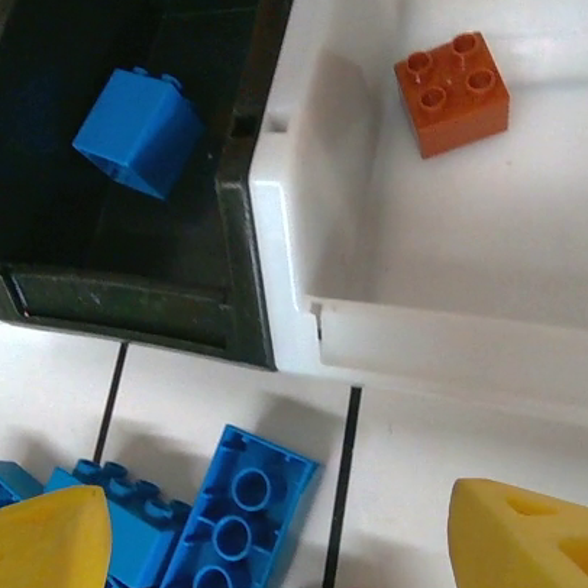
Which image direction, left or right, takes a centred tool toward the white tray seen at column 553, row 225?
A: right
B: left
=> A
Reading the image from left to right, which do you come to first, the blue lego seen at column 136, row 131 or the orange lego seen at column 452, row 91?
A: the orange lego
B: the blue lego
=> B
